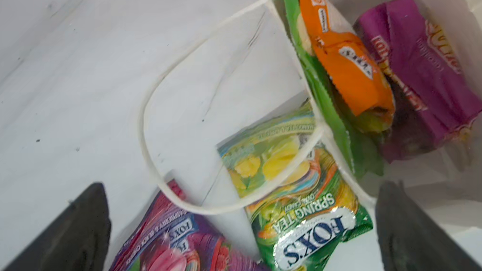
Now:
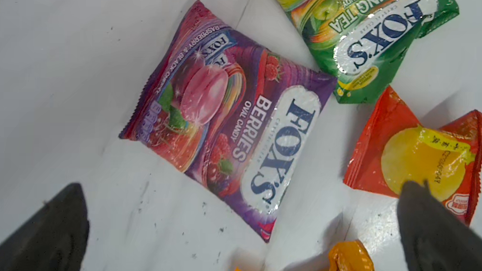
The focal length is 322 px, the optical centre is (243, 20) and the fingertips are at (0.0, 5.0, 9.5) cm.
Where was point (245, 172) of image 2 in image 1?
out of view
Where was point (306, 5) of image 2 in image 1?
[257, 204]
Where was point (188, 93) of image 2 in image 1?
out of view
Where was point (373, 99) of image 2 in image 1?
out of view
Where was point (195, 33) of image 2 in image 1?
[166, 214]
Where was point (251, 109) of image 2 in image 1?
out of view
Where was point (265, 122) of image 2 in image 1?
out of view
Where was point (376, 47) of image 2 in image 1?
[306, 250]
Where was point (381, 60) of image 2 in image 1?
[309, 261]
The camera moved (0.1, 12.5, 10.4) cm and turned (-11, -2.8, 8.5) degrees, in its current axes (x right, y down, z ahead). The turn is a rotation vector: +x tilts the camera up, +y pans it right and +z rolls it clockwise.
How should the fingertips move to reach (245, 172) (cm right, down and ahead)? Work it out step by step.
Match in image 1: out of view, so can't triangulate
Depth ~ 25.2 cm
Right of the camera ~ 0.2 cm
Down from the camera ~ 11.2 cm
Offset = (right, down, depth) - fingertips = (0.2, 11.2, 25.2) - (0.0, 5.0, 9.5) = (0.2, 6.2, 15.7) cm
Would closing now pinch that exact spot? no
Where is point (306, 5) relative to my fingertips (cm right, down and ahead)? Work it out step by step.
Match in image 1: (257, 204)
Lens distortion: small, but non-square pixels can throw off triangulation
Depth ~ 27.8 cm
Right of the camera = (x - centre x) * depth / focal length = (306 - 243) * 27.8 / 322 = 5.4 cm
Down from the camera = (y - centre y) * depth / focal length = (5 - 20) * 27.8 / 322 = -1.3 cm
Offset = (right, down, depth) - fingertips = (5.4, -1.3, 27.8) - (0.0, 5.0, 9.5) = (5.4, -6.3, 18.3) cm
Would closing now pinch that exact spot? no
